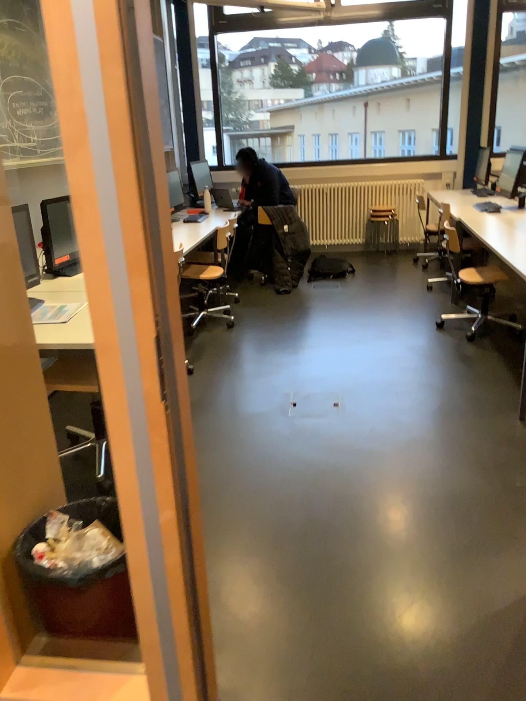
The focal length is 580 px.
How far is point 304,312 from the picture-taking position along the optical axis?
489 centimetres

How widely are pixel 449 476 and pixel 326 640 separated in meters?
1.05

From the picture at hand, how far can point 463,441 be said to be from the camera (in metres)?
2.81

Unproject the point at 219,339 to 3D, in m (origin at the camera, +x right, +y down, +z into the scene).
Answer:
(-0.32, -0.02, 4.36)

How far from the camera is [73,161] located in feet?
3.55

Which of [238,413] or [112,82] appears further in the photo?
[238,413]

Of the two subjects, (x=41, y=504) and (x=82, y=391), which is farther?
(x=82, y=391)

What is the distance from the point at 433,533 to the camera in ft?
7.15

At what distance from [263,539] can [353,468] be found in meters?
0.62

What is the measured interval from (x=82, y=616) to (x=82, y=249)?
114cm

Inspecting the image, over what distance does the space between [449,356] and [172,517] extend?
2.95 meters

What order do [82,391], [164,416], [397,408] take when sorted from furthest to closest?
[397,408] > [82,391] > [164,416]

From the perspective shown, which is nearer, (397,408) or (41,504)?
(41,504)

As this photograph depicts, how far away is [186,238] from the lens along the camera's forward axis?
4.39 m

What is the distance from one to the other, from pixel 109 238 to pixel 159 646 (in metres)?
0.99

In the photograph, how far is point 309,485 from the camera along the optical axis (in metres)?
2.53

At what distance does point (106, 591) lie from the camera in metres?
1.68

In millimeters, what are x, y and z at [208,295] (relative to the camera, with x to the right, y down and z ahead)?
(-445, -391, 4836)

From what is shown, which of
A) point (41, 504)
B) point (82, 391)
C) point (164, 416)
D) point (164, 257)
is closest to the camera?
point (164, 257)

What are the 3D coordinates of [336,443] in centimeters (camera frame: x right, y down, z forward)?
(37, 49, 285)

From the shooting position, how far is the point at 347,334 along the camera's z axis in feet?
14.2

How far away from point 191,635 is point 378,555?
0.87 meters

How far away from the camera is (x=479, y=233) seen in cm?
408
